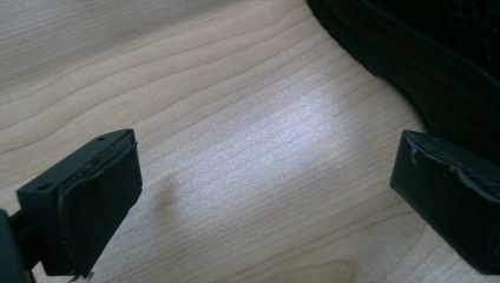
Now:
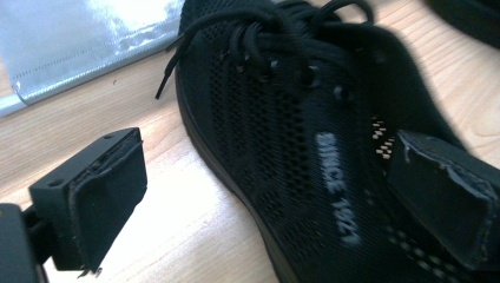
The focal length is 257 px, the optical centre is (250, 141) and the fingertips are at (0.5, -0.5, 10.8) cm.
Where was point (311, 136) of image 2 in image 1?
out of view
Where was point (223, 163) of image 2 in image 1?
[398, 24]
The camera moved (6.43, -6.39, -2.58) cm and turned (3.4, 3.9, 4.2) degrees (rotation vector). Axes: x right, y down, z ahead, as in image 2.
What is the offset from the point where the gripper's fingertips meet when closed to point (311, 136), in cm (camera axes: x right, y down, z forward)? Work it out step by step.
Match in image 1: out of view, so can't triangulate
Estimated depth ≈ 11.8 cm
Right of the camera = (x - centre x) * depth / focal length = (311 - 250) * 11.8 / 257 = 2.8 cm
Down from the camera = (y - centre y) * depth / focal length = (136 - 141) * 11.8 / 257 = -0.2 cm
From the fingertips = (right, down, depth) - fingertips = (2.8, -0.2, 11.8) - (0.5, -0.5, 10.8) = (2.3, 0.3, 1.0) cm
Would the fingertips close on that exact spot? maybe
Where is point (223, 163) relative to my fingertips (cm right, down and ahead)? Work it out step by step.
Match in image 1: (398, 24)
Lens distortion: small
Without the rotation = (398, 24) rotated by (-3.4, -3.9, -4.2) degrees = (364, 36)
Parallax in x = 364 - 223 = 141 px
Pixels from centre = 364 - 250 = 114 px
Depth = (focal length * move right - pixels from centre * move ahead) / parallax = (257 * 6.43 - 114 * (-2.58)) / 141 = (1652.51 - (-294.12)) / 141 = 1946.63 / 141 = 13.8 cm
Right of the camera = (x - centre x) * depth / focal length = (223 - 250) * 13.8 / 257 = -1.4 cm
Down from the camera = (y - centre y) * depth / focal length = (163 - 141) * 13.8 / 257 = 1.2 cm
From the fingertips = (right, down, depth) - fingertips = (-1.4, 1.2, 13.8) - (0.5, -0.5, 10.8) = (-1.9, 1.7, 3.0) cm
Would the fingertips close on that exact spot? no
